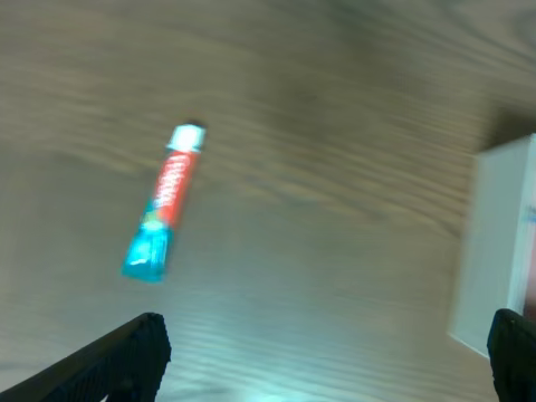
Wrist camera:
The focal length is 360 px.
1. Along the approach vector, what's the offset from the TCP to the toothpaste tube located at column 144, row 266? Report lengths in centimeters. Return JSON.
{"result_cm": 19.5}
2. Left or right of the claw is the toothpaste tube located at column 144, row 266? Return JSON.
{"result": "left"}
